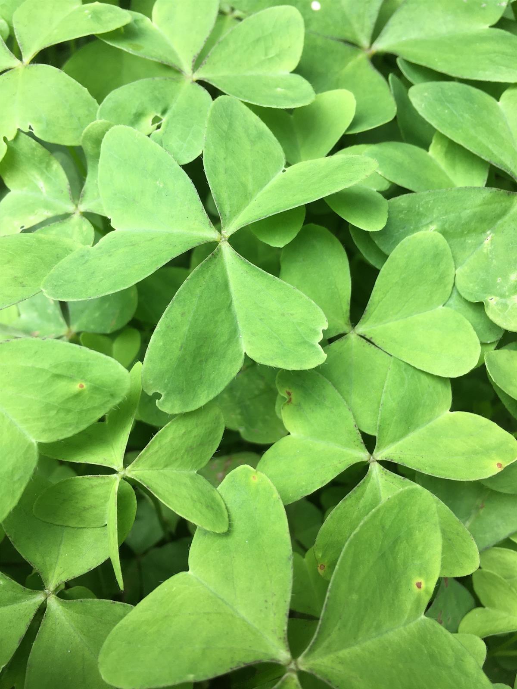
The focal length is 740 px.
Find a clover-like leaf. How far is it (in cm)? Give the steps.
Location: (227, 330)
Edges: (143, 372), (303, 295)
Span in the image = √((303 - 143)² + (372 - 295)²) = 178 px
Actual span ≈ 2.4 cm
Depth = focal length · actual span / span in the image = 740 · 2.4 / 178 = 10.0 cm
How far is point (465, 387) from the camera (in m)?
0.12
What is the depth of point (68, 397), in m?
0.10
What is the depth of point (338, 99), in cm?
11.6
